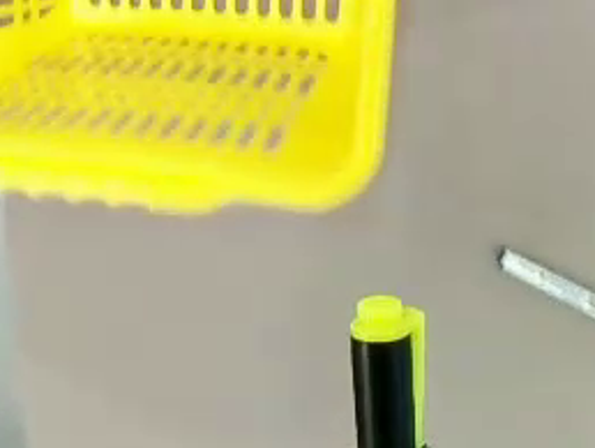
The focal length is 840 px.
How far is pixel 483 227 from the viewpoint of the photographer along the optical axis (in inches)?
20.41

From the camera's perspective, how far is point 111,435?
2.088 ft

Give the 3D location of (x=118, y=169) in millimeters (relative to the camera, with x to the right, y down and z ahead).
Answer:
(-75, -23, 345)

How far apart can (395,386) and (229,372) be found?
0.47 m

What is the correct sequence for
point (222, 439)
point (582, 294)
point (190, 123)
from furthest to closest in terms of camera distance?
1. point (222, 439)
2. point (582, 294)
3. point (190, 123)

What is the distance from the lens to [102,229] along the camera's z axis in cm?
57.2

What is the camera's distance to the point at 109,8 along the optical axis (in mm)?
509

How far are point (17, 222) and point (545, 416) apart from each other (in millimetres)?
401

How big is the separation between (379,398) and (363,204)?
0.40 m

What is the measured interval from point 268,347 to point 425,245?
0.441 feet

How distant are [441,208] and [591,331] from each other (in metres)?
0.13

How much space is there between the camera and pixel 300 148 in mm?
350

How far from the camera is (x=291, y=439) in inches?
23.75

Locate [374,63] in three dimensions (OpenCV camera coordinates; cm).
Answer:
(2.8, -6.0, 30.5)

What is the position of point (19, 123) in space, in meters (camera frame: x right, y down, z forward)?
(-0.131, -0.048, 0.378)

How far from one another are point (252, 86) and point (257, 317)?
204 millimetres

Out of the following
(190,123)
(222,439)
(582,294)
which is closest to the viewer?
(190,123)

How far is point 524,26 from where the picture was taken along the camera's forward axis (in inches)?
18.54

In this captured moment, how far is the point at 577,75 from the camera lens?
474 mm

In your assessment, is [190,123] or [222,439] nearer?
[190,123]

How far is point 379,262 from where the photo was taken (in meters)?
0.54

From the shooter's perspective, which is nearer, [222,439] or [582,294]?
[582,294]
